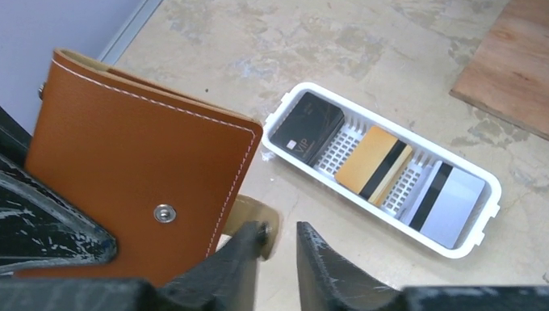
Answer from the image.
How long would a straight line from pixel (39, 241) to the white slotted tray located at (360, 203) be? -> 31.8 centimeters
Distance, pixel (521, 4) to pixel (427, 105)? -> 19.9 centimeters
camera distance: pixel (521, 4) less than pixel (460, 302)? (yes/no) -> no
